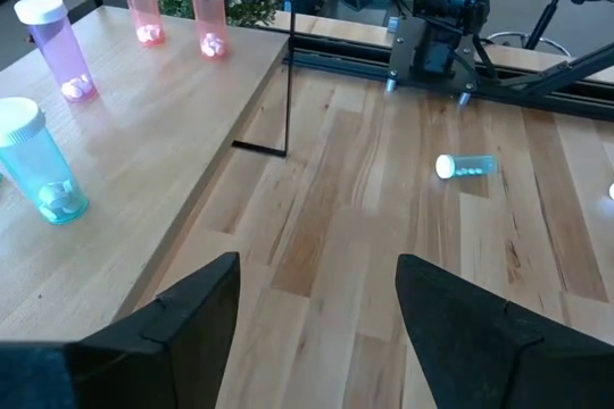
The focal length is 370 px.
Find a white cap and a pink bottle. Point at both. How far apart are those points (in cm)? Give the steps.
White cap: pixel (6, 120), depth ~ 15.2 cm
Pink bottle: pixel (76, 91), depth ~ 26.1 cm
Offset across the image ~ 5.8 cm
Depth offset = 26.1 - 15.2 = 10.9 cm
Straight-line distance = sqrt(offset across the image**2 + depth offset**2) = sqrt(5.8**2 + 10.9**2) = 12.3 cm
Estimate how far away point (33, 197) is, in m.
0.181
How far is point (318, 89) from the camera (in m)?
0.545
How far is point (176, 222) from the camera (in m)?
0.201
